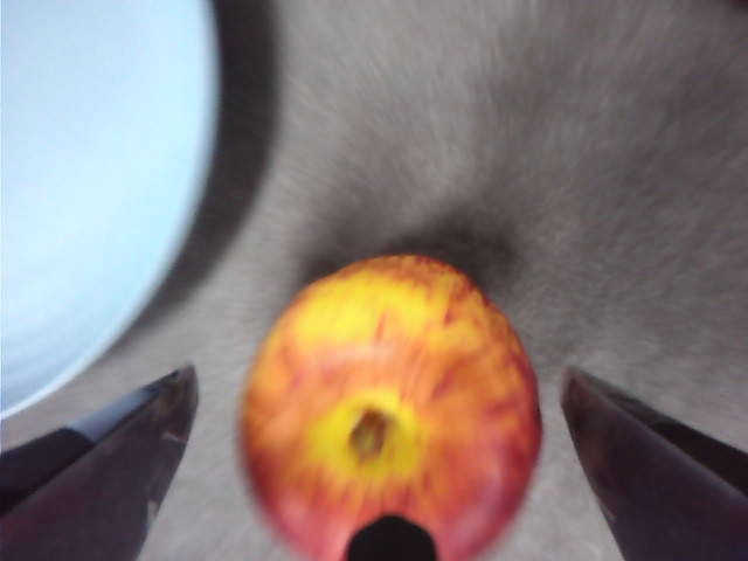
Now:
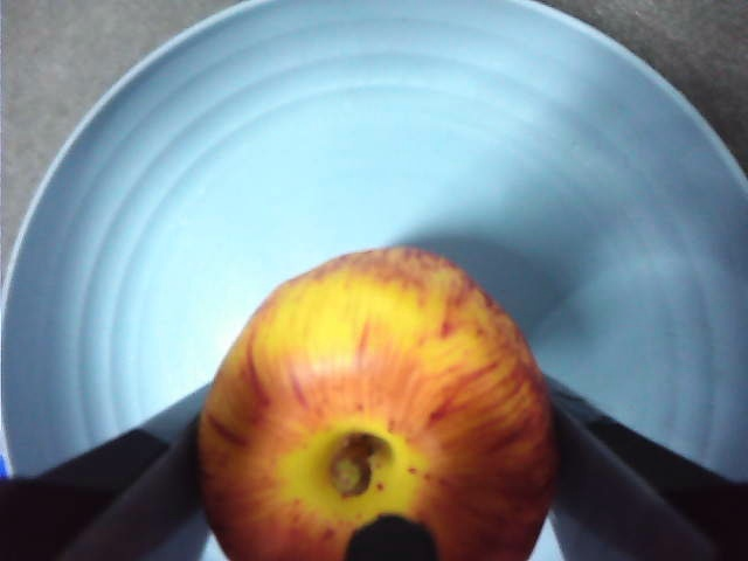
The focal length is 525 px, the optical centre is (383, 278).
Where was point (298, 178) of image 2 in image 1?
out of view
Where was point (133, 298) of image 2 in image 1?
out of view
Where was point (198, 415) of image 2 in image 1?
on the gripper
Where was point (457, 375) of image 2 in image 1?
moved
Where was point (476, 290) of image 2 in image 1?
moved
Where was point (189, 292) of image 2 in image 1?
out of view
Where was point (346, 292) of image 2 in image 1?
moved
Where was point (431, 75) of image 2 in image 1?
out of view
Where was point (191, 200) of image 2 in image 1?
out of view
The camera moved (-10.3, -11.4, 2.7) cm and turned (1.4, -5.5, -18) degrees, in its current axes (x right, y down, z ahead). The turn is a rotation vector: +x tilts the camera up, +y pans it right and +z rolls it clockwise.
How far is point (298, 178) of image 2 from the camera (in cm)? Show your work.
Same point in image 1: out of view, so can't triangulate
Depth by eye: about 15.3 cm
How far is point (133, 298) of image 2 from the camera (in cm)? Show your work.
Same point in image 1: out of view, so can't triangulate
Depth by eye: about 15.8 cm
